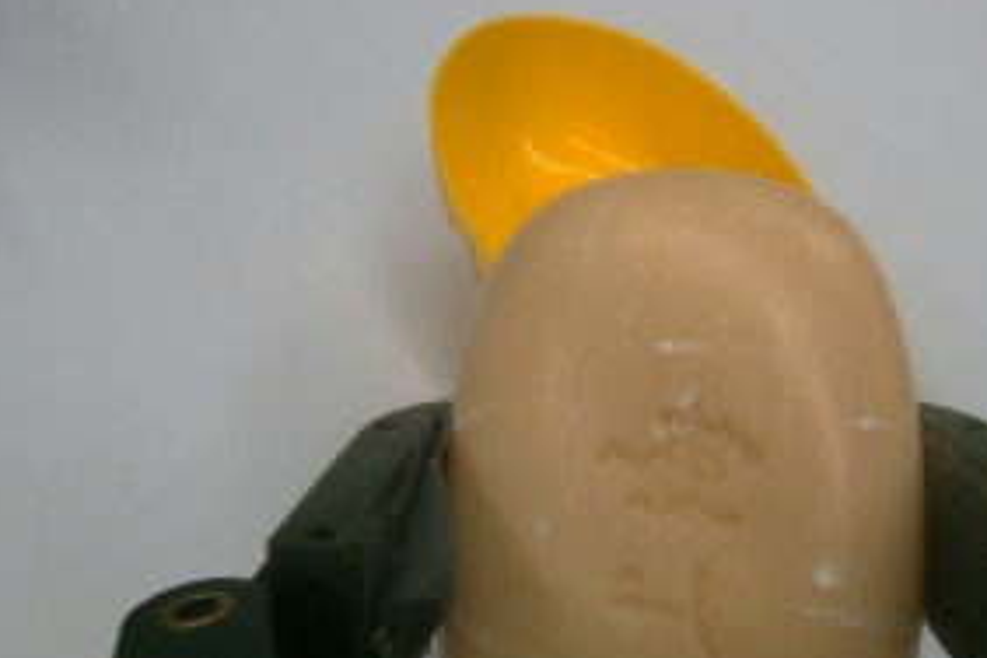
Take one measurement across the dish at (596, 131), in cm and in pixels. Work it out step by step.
Real size ≈ 8.0 cm
Edge pixels: (436, 158), (721, 87)
Size in pixels = sqrt((721 - 436)^2 + (158 - 87)^2) = 294 px
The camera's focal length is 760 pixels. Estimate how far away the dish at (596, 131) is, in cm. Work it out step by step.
Distance = focal length * real size / size in pixels = 760 * 8.0 / 294 = 20.7 cm
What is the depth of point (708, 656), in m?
0.077
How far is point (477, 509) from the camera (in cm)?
8.4
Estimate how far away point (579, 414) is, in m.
0.081
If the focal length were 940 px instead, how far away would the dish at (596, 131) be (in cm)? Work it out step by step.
Distance = focal length * real size / size in pixels = 940 * 8.0 / 294 = 25.6 cm
